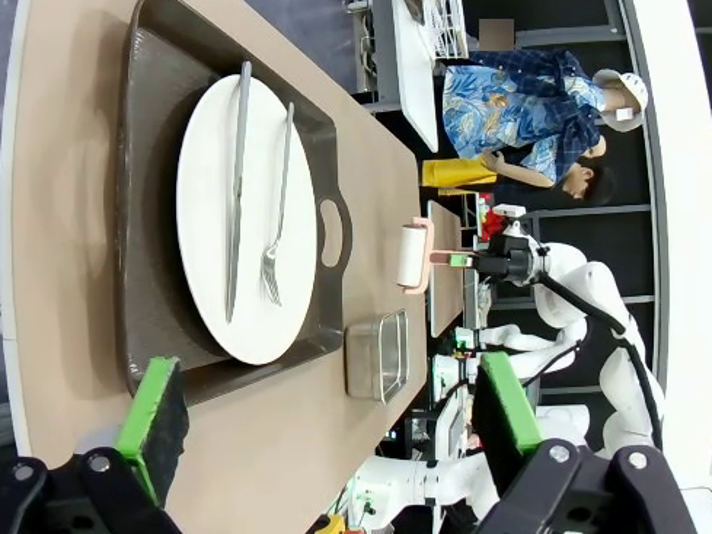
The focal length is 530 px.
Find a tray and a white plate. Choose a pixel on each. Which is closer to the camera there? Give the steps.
Tray: at (176, 54), depth ≈ 39.6 cm
White plate: at (261, 331), depth ≈ 46.4 cm
Compare the depths: 39.6 < 46.4
Closer to the camera: tray
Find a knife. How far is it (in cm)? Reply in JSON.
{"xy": [245, 69], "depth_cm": 44.0}
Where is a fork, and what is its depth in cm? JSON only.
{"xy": [268, 261], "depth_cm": 49.3}
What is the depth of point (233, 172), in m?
0.440
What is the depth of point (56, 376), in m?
0.267
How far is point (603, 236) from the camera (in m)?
4.197
